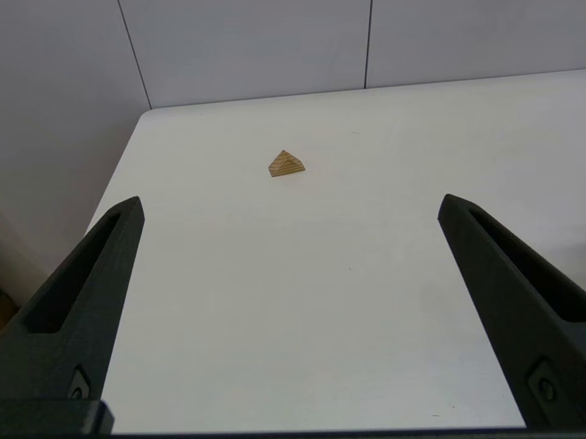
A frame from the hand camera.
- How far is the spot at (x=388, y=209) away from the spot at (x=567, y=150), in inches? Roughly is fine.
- Around 11 inches.
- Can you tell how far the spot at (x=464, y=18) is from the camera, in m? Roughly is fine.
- Roughly 0.66 meters from the viewpoint.
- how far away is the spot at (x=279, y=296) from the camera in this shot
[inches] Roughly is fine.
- 15 inches, roughly.
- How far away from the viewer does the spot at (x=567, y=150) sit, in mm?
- 563 millimeters or so.
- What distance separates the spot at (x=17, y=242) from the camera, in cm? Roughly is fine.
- I'd estimate 95 centimeters.
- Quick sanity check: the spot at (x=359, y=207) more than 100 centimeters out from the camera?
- No
